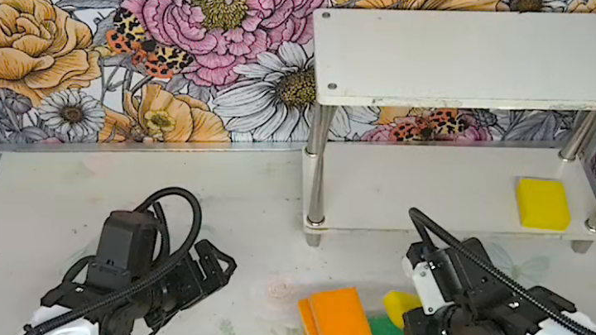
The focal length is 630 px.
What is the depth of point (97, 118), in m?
1.25
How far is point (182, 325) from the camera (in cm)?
99.4
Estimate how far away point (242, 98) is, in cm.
120.2
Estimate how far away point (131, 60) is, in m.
1.14
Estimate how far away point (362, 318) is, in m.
0.88
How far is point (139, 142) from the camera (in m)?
1.29
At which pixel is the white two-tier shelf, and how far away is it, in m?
(360, 187), 1.082 m
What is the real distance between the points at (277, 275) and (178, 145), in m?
0.39
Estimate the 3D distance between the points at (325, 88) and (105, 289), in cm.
38.4
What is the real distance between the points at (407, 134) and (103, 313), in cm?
84.4
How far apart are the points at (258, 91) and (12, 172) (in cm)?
50.6
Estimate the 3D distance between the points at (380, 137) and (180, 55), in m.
0.44
